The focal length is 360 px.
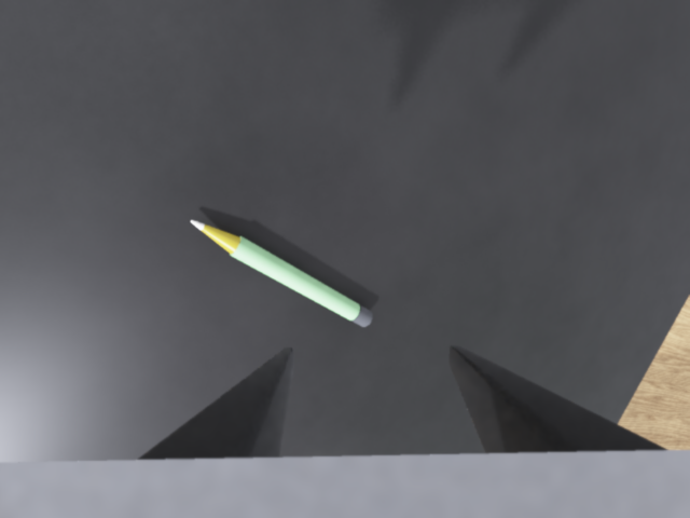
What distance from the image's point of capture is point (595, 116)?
0.26m

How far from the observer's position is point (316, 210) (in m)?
0.20

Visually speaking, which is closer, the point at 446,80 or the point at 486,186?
the point at 446,80

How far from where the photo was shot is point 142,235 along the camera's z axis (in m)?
0.17

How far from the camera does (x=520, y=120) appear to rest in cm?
23.6

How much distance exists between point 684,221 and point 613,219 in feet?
0.33

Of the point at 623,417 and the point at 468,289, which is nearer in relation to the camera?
the point at 468,289

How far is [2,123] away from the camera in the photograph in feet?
0.48

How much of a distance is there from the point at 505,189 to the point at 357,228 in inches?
4.36

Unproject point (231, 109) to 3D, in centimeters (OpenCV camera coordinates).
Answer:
(-5.4, -7.1, 17.3)

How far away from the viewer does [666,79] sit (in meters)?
0.27

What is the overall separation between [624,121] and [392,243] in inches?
8.08

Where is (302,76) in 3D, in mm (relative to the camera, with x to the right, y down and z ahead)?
(-21, -90, 180)

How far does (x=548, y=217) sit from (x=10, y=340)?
1.081ft

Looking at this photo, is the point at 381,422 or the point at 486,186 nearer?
the point at 486,186

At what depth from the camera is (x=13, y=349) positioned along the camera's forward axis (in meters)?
0.17

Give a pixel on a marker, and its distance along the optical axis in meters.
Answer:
(288, 274), 0.197 meters

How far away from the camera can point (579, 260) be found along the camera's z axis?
29.9cm
